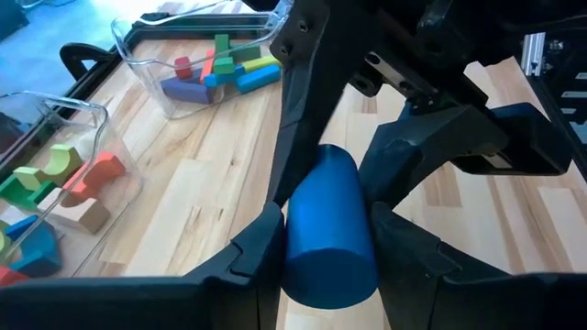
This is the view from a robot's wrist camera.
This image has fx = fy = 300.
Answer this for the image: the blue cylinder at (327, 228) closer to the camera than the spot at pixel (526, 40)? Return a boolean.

True

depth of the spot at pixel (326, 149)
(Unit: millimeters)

125 mm.

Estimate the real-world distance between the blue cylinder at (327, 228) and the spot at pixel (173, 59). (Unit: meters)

0.592 m.

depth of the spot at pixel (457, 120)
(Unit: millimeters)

120 mm.

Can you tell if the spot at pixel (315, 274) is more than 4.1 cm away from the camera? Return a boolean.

True

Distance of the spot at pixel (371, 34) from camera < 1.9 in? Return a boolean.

False

